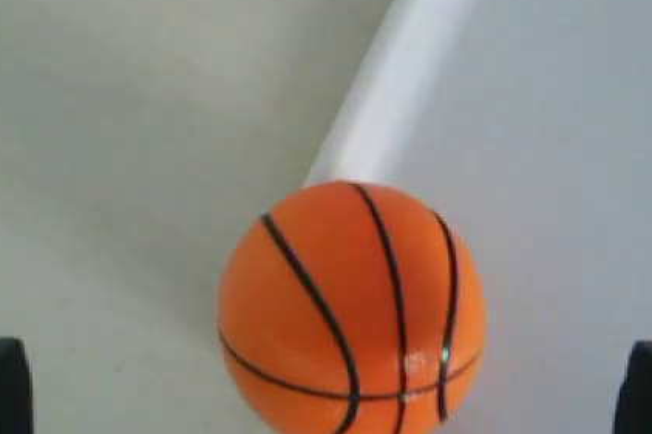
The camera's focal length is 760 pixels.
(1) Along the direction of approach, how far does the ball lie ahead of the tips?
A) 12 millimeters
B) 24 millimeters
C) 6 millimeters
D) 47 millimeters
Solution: B
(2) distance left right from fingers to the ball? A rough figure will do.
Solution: Right 4 millimeters.
